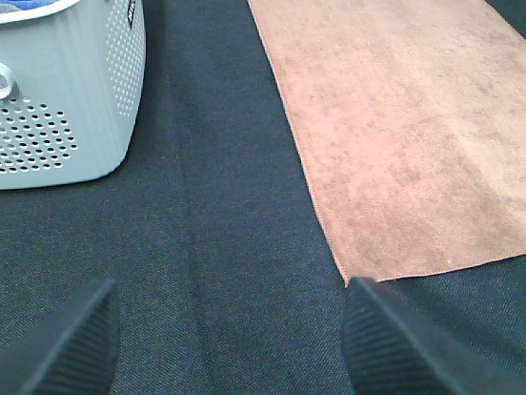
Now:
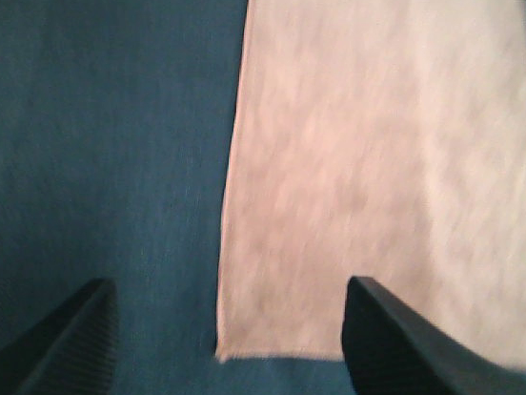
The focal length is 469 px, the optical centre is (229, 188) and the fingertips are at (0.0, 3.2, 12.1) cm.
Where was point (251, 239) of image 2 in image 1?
[341, 220]
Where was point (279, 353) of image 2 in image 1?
[393, 277]
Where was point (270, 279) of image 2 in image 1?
[366, 238]
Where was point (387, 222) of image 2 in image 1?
[443, 179]
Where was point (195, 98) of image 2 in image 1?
[273, 163]
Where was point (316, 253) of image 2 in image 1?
[395, 215]
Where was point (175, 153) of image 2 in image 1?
[273, 193]
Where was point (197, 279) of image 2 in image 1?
[317, 251]
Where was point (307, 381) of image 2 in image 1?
[425, 289]
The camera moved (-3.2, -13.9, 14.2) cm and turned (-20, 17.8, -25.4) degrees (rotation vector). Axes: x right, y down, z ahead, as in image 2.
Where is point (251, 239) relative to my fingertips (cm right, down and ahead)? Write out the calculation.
Match in image 1: (341, 220)
Lens distortion: small
Corrected for the turn = (341, 220) rotated by (20, -17.8, 25.4) degrees = (209, 72)
Parallax in y = 72 - 239 = -167 px
Pixels from centre = 72 - 188 = -116 px
Depth = (focal length * move down - pixels from centre * move ahead) / parallax = (469 * (-13.9) - (-116) * 14.2) / (-167) = (-6519.1 - (-1647.2)) / (-167) = -4871.9 / (-167) = 29.2 cm
Right of the camera = (x - centre x) * depth / focal length = (251 - 229) * 29.2 / 469 = 1.4 cm
Down from the camera = (y - centre y) * depth / focal length = (239 - 188) * 29.2 / 469 = 3.2 cm
Offset = (right, down, depth) - fingertips = (1.4, 3.2, 29.2) - (0.0, 3.2, 12.1) = (1.4, 0.0, 17.1) cm
Between the fingers? no
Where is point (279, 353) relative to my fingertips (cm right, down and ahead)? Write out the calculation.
Match in image 1: (393, 277)
Lens distortion: small
Corrected for the turn = (393, 277) rotated by (20, -17.8, 25.4) degrees = (228, 142)
Parallax in y = 142 - 353 = -211 px
Pixels from centre = 142 - 188 = -46 px
Depth = (focal length * move down - pixels from centre * move ahead) / parallax = (469 * (-13.9) - (-46) * 14.2) / (-211) = (-6519.1 - (-653.2)) / (-211) = -5865.9 / (-211) = 27.8 cm
Right of the camera = (x - centre x) * depth / focal length = (279 - 229) * 27.8 / 469 = 3.0 cm
Down from the camera = (y - centre y) * depth / focal length = (353 - 188) * 27.8 / 469 = 9.8 cm
Offset = (right, down, depth) - fingertips = (3.0, 9.8, 27.8) - (0.0, 3.2, 12.1) = (3.0, 6.6, 15.7) cm
Between the fingers? no
